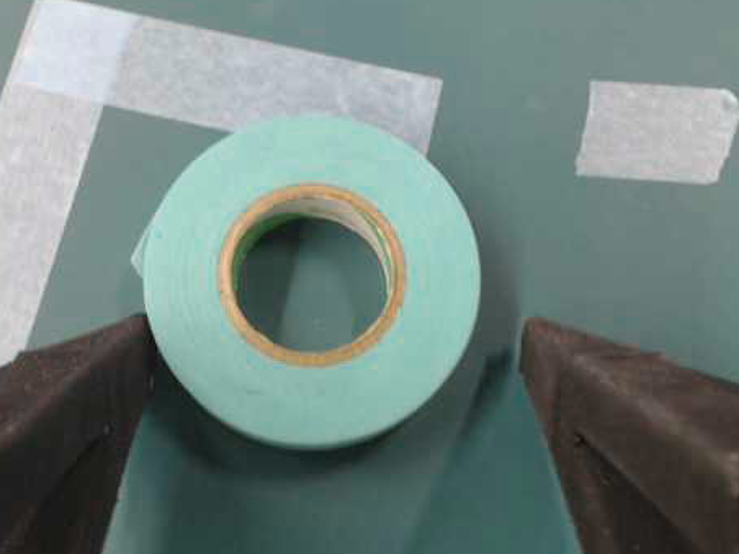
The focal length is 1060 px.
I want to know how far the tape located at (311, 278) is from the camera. 18.0cm
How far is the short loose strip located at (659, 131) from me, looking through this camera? 19.0cm
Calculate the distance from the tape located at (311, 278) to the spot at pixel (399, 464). 3.4cm
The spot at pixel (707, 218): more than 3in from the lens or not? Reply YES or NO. YES
